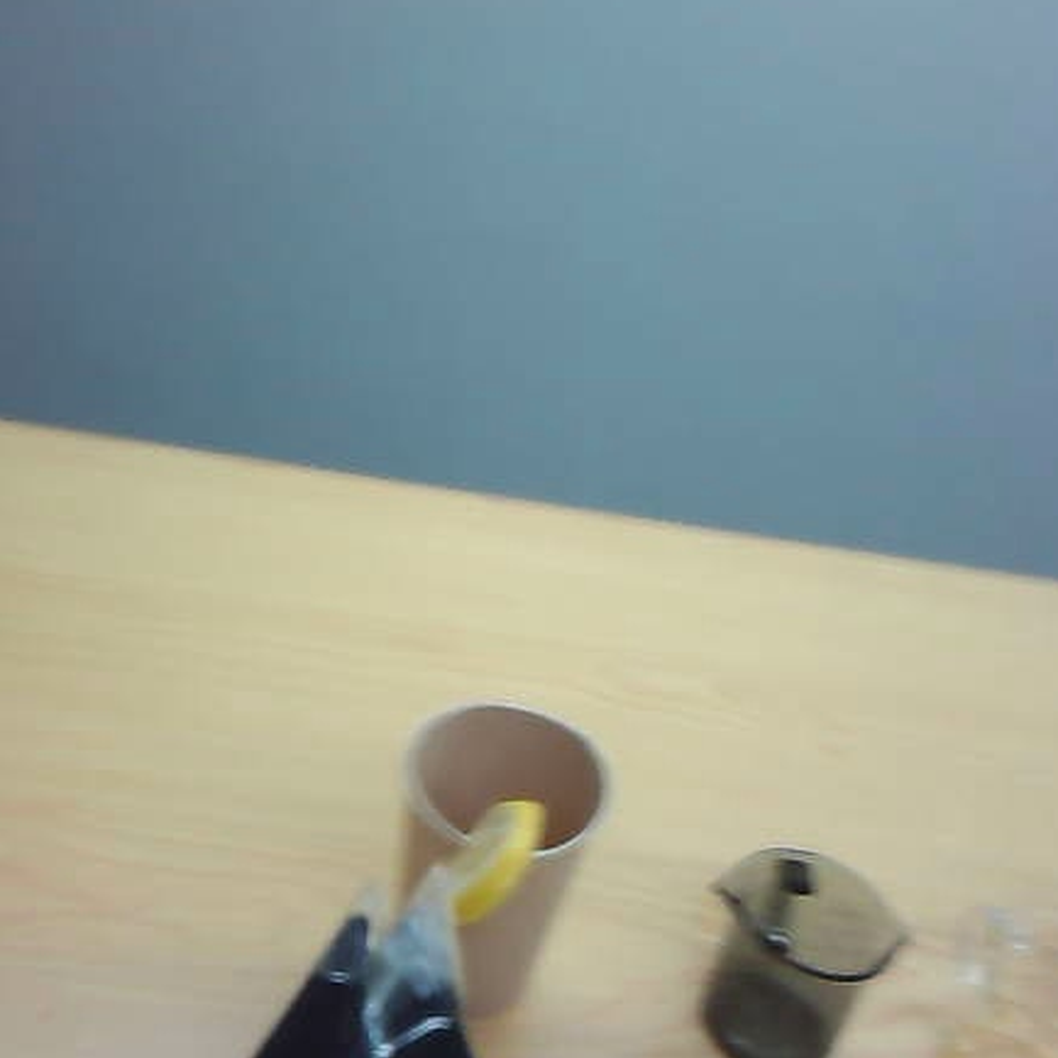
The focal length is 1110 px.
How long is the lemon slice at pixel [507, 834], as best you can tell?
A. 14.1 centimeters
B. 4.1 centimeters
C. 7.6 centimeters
B.
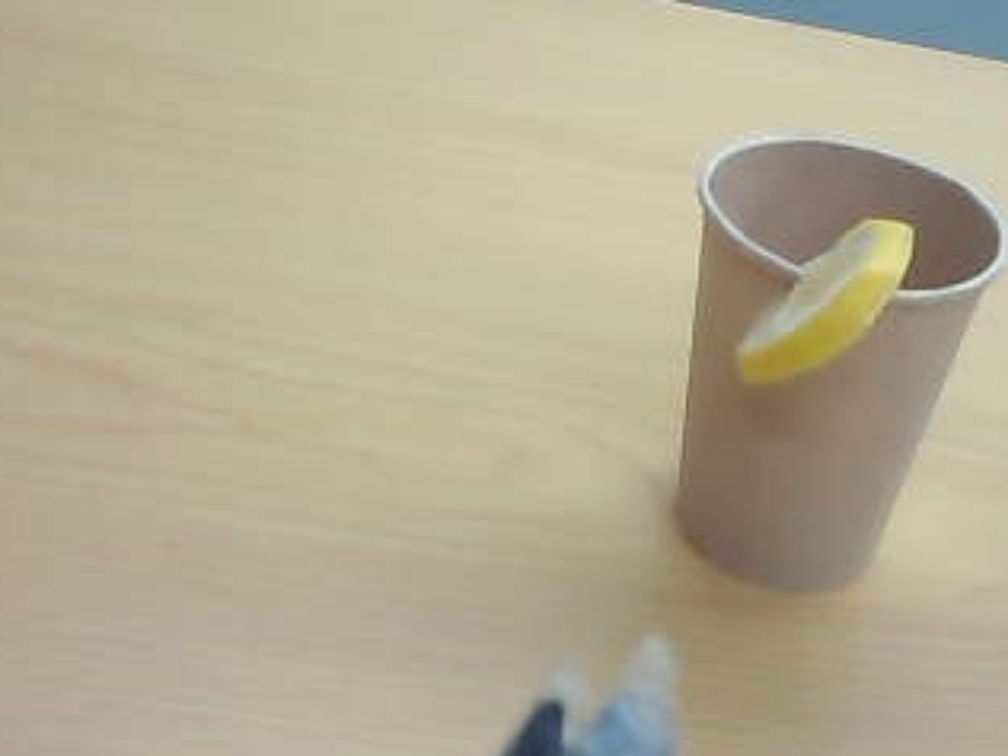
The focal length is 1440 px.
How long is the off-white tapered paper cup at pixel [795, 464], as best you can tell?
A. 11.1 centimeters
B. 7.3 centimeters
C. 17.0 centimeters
A.
